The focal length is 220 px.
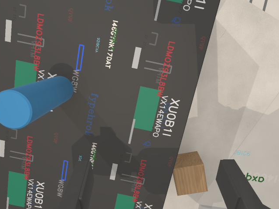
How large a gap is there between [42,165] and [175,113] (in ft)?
0.413

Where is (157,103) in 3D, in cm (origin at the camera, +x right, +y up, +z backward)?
(1.5, 0.1, -17.3)

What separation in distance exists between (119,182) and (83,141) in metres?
0.049

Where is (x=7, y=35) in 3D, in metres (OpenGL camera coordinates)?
(-0.101, 0.053, -0.164)

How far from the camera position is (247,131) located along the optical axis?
9.79 inches

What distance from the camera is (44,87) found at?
0.130 meters

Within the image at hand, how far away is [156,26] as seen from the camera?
159mm

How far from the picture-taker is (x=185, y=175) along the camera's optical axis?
8.96 inches

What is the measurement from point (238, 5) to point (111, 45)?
0.143 m

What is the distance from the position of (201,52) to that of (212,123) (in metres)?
0.111

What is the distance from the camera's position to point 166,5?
15.5cm

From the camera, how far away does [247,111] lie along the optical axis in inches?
9.56

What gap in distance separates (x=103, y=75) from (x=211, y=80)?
0.415 feet

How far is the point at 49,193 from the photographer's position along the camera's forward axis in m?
0.196

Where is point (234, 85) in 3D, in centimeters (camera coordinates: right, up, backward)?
(10.4, 2.1, -23.6)

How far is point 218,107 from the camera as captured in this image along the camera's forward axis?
243 mm

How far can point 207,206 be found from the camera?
27.5cm

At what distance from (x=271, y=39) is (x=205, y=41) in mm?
109
